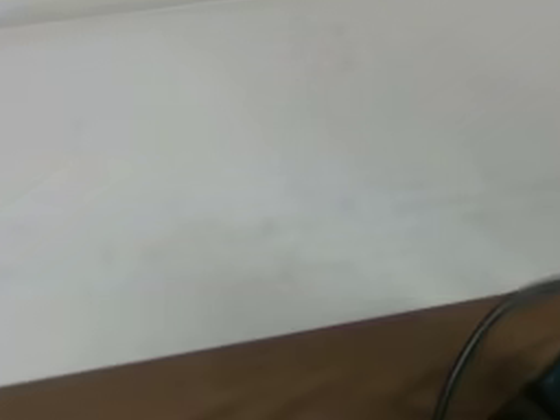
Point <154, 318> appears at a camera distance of 70 cm.
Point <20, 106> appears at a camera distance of 55 cm.
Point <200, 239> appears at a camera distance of 64 cm.
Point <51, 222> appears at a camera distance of 62 cm.
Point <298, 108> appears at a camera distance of 57 cm.
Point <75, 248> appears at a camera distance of 64 cm.
